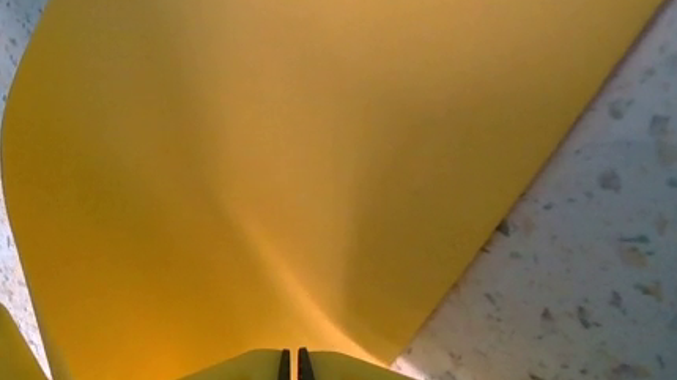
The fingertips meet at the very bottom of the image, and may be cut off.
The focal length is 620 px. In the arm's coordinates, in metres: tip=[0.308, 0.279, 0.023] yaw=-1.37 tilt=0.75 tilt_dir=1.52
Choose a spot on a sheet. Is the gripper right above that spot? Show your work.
Sheet: pixel (378, 49)
Going straight down, the gripper lands at: (354, 336)
Error right in the image ≈ 0.004 m
Error up in the image ≈ 0.048 m
Image right, in the arm's axes = (cos(yaw), sin(yaw)) = (cos(-1.37), sin(-1.37)) = (0.199, -0.980)
Image up, in the arm's axes = (-sin(yaw), cos(yaw)) = (0.980, 0.199)
Move = error right × image right + error up × image up = 0.004 × (0.199, -0.980) + 0.048 × (0.980, 0.199) = (0.048, 0.006) m
Goal = tip + move = (0.308, 0.279) + (0.048, 0.006) = (0.356, 0.285) m
Distance to move = √(0.048² + 0.006²) = 0.048 m
Lined up (within 0.02 m)? 0.048 ≥ 0.02, so no
